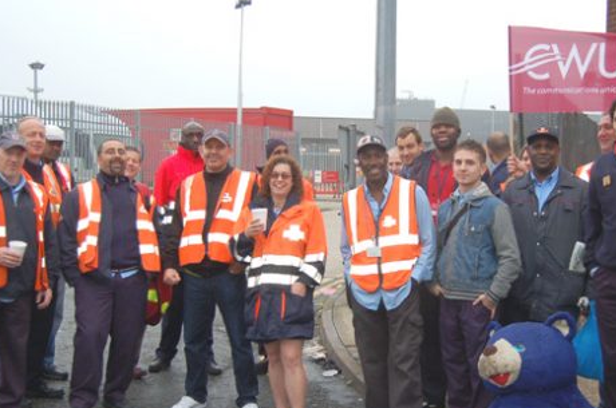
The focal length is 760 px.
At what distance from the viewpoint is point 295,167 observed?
5169 mm

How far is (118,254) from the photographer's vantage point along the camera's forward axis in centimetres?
551

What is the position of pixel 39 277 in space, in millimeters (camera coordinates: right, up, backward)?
(-1861, -515, -5421)

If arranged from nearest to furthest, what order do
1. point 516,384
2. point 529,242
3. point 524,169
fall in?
point 516,384 < point 529,242 < point 524,169

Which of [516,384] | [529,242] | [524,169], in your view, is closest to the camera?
[516,384]

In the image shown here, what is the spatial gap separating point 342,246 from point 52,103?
14247 mm

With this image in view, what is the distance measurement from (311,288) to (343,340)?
9.04 ft

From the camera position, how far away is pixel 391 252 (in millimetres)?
4786

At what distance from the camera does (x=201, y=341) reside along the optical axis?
5.52 meters

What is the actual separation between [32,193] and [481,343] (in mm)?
3244

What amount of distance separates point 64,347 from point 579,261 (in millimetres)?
5185

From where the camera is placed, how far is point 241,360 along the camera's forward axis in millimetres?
5450

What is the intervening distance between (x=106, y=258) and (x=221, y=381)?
5.54 ft

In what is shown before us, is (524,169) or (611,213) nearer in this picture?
(611,213)

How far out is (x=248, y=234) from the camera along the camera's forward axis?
16.6 ft

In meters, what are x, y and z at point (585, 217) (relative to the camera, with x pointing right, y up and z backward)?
(1.63, -0.08, -4.33)

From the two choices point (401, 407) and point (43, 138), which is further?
point (43, 138)

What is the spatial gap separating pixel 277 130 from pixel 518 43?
24.9 metres

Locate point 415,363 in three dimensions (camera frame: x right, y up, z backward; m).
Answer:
(0.69, -1.02, -4.76)

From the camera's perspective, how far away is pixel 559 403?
3999 millimetres

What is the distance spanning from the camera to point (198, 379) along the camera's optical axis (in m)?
5.62

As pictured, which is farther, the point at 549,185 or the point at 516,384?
the point at 549,185

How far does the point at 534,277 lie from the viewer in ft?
15.3
